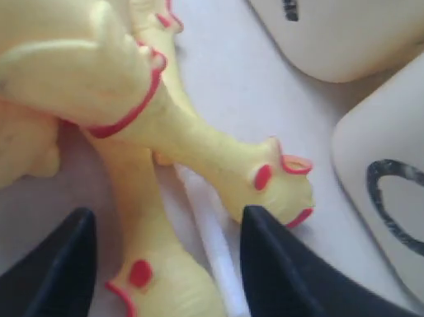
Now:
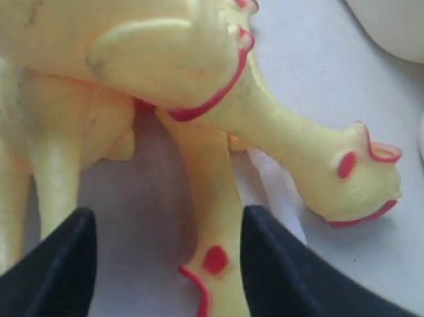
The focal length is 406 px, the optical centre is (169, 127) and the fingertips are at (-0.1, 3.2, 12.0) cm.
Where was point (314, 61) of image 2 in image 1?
[236, 80]
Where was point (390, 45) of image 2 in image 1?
[304, 66]
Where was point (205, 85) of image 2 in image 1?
[118, 103]
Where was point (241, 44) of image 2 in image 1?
[154, 65]
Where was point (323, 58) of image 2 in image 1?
[245, 78]
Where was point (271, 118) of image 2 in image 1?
[187, 134]
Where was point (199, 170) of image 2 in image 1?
[123, 185]
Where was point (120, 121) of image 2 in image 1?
[41, 138]
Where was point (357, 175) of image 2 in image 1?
[273, 187]
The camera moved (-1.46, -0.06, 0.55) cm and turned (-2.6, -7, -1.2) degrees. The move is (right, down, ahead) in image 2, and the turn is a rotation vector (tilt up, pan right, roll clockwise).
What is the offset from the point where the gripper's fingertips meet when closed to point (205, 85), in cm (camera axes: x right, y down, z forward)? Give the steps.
In image 1: (118, 103)
Lens distortion: small
Without the rotation = (118, 103) rotated by (2.6, 7, 1.2) degrees = (168, 84)
Parallax in x = 168 − 205 = -37 px
Pixels from centre = 168 − 169 = -1 px
Depth = (focal length × move right − pixels from centre × move ahead) / parallax = (406 × (-1.46) − (-1) × 0.55) / (-37) = (-592.76 − (-0.55)) / (-37) = -592.21 / (-37) = 16.0 cm
Right of the camera = (x − centre x) × depth / focal length = (205 − 169) × 16.0 / 406 = 1.4 cm
Down from the camera = (y − centre y) × depth / focal length = (85 − 127) × 16.0 / 406 = -1.7 cm
From the fingertips = (right, down, depth) − fingertips = (1.4, -1.7, 16.0) − (-0.1, 3.2, 12.0) = (1.5, -4.9, 4.0) cm
Is that point where the fingertips would close? no
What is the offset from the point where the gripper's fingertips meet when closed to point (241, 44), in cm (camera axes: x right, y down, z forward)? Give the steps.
In image 1: (154, 65)
Lens distortion: small
Without the rotation = (154, 65) rotated by (2.6, 7, 1.2) degrees = (205, 46)
Parallax in x = 205 − 241 = -36 px
Pixels from centre = 205 − 169 = 36 px
Depth = (focal length × move right − pixels from centre × move ahead) / parallax = (406 × (-1.46) − 36 × 0.55) / (-36) = (-592.76 − 19.8) / (-36) = -612.56 / (-36) = 17.0 cm
Right of the camera = (x − centre x) × depth / focal length = (241 − 169) × 17.0 / 406 = 3.0 cm
Down from the camera = (y − centre y) × depth / focal length = (44 − 127) × 17.0 / 406 = -3.5 cm
From the fingertips = (right, down, depth) − fingertips = (3.0, -3.5, 17.0) − (-0.1, 3.2, 12.0) = (3.1, -6.7, 5.0) cm
Is that point where the fingertips would close? no
